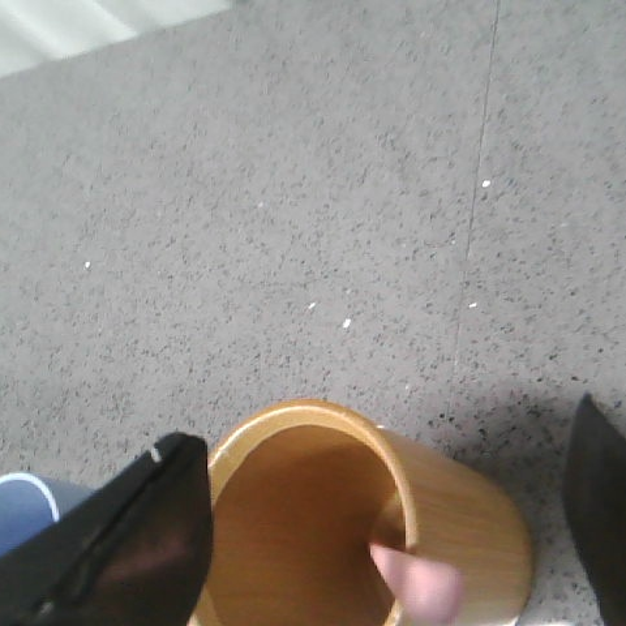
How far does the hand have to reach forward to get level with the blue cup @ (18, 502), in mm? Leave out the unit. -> 151
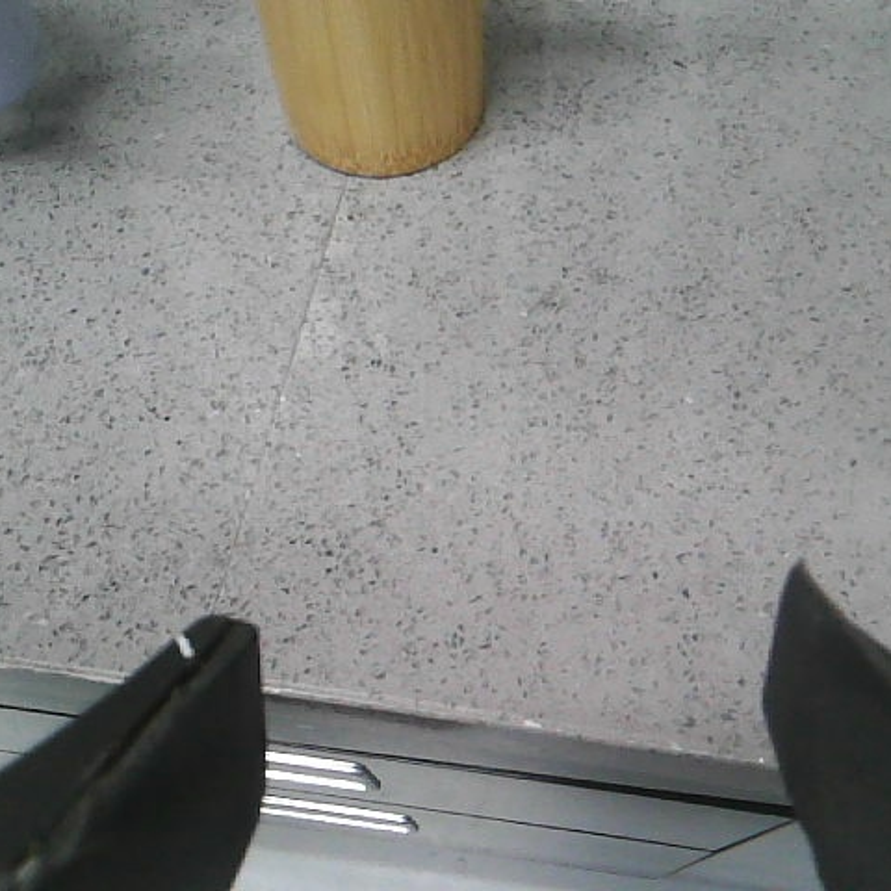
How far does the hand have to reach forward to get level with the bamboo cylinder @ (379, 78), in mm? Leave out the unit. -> 236
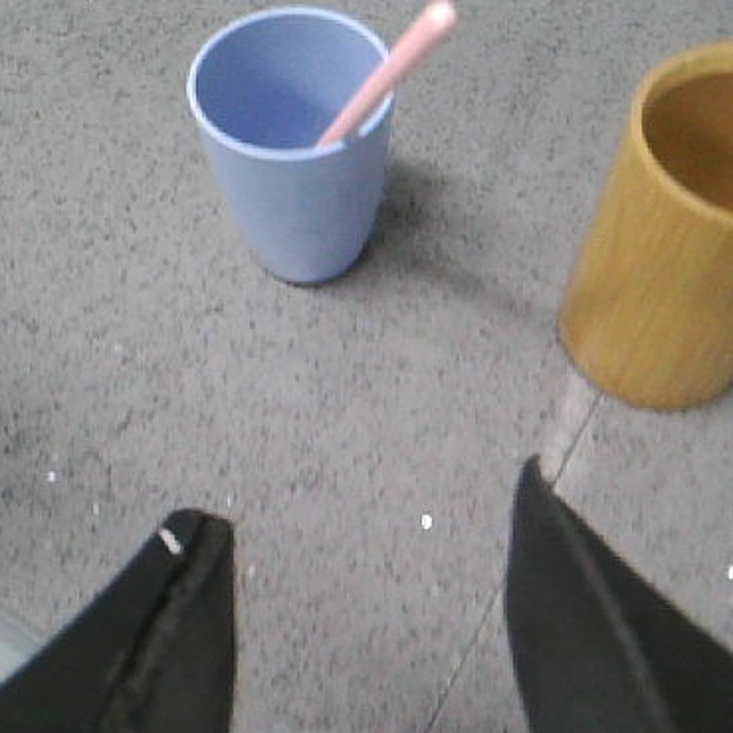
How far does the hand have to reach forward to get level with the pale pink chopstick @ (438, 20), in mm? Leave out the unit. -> 187
